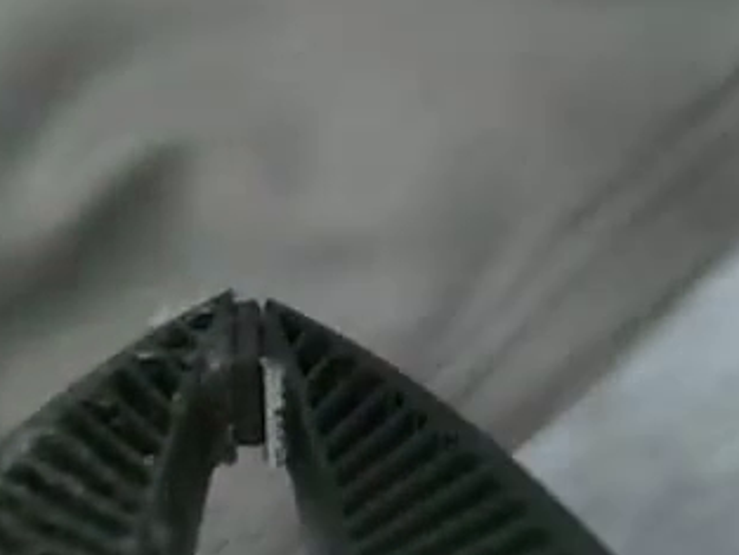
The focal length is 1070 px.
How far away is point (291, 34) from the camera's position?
18.2 centimetres

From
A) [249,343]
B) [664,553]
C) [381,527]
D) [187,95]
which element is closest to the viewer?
[381,527]

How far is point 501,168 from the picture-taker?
0.19m

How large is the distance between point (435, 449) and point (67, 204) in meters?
0.11

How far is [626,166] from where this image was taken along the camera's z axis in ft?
0.64

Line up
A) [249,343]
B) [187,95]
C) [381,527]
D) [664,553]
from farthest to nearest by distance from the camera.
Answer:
[664,553] > [187,95] > [249,343] > [381,527]

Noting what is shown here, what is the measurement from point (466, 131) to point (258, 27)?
4.1cm

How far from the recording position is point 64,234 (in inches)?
7.74

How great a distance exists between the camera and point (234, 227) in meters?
0.20

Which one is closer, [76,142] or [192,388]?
[192,388]

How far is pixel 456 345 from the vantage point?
211 millimetres

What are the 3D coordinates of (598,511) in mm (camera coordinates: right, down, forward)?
(48, 49, 232)

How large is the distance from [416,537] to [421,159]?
4.12 inches

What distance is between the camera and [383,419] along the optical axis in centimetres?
11.7

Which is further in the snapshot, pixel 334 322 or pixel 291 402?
pixel 334 322

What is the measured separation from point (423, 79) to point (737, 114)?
5.6 centimetres

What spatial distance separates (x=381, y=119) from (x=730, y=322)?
80mm

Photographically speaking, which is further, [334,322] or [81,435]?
[334,322]

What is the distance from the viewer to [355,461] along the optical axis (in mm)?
108

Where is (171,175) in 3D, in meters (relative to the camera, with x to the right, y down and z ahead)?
(-0.036, -0.018, 0.192)

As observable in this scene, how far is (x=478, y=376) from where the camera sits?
21.5cm

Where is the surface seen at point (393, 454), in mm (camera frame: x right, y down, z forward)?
(2, 17, 108)

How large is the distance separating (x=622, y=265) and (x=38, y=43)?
114 millimetres
